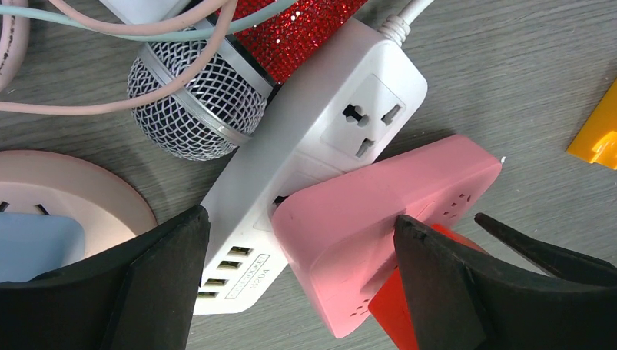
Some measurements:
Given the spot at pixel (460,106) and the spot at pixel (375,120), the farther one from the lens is the spot at pixel (460,106).
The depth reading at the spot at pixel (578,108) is 224 millimeters.
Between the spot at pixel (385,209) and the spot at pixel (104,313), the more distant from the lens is the spot at pixel (385,209).
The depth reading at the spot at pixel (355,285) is 162 millimeters.
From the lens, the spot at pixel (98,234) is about 145 millimeters away.
